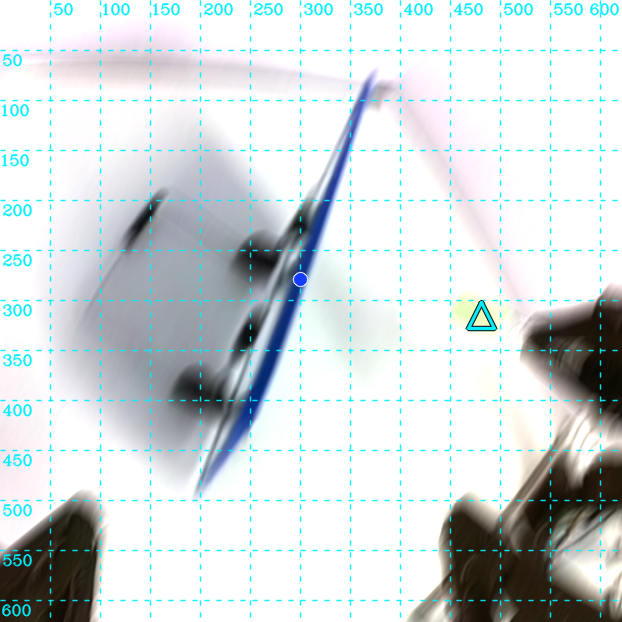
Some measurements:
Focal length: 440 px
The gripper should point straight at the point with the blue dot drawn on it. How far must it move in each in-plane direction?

Right: 0.9 cm; up: 2.0 cm.

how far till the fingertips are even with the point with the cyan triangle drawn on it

21.0 cm.

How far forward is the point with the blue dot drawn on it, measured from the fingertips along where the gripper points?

10.0 cm.

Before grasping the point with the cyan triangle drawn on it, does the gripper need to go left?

No.

